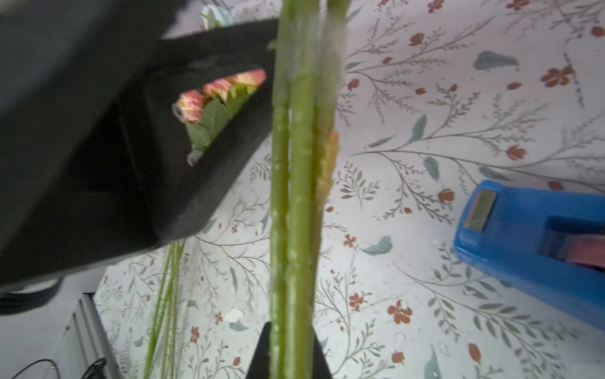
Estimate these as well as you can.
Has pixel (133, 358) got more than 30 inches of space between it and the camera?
no
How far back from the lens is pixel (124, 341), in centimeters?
39
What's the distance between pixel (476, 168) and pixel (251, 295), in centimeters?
25
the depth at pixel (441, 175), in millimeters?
218
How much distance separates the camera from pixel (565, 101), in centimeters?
19
